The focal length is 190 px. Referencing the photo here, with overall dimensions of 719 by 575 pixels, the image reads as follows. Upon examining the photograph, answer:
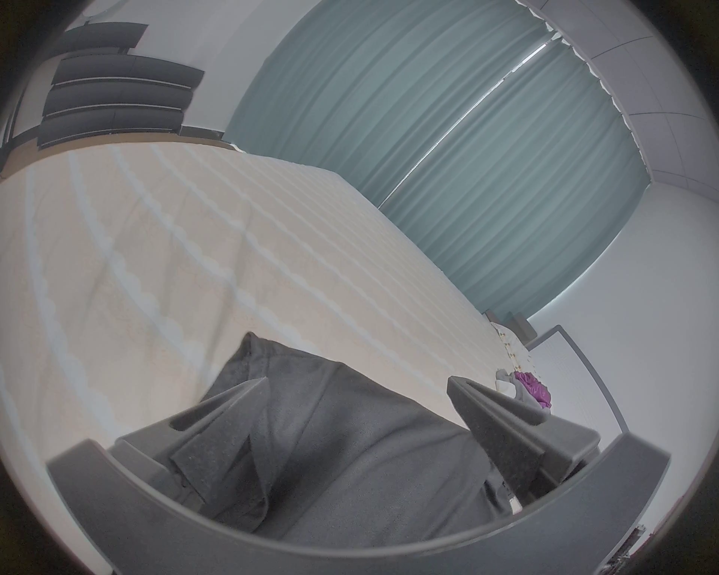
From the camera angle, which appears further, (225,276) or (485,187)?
(485,187)

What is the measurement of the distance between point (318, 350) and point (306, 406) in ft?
0.210

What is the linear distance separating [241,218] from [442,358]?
438mm

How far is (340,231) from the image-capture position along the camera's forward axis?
1.491 feet

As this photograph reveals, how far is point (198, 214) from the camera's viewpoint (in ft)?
0.626

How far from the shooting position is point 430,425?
0.208 m

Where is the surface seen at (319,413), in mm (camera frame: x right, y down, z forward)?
(-33, 104, 141)

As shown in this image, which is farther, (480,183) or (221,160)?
(480,183)

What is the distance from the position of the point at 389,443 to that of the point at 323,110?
178.5cm

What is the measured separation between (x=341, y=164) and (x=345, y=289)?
4.435 feet

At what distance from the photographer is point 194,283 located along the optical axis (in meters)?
0.143

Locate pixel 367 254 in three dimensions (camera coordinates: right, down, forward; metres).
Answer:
(0.021, -0.079, 0.465)

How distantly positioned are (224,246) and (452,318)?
2.137 ft

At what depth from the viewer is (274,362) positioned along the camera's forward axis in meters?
0.144

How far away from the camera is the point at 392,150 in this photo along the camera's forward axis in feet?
3.844

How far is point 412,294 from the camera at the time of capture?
19.53 inches

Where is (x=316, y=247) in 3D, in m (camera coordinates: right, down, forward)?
(-0.073, -0.069, 0.329)

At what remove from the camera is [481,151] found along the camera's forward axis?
3.359 ft

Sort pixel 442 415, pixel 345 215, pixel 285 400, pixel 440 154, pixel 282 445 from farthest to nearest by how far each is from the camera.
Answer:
pixel 440 154 → pixel 345 215 → pixel 442 415 → pixel 285 400 → pixel 282 445

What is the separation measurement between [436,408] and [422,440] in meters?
0.078

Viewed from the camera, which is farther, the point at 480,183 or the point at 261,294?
the point at 480,183

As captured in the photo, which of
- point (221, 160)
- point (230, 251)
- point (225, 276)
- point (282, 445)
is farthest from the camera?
point (221, 160)

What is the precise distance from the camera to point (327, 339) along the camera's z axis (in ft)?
0.693
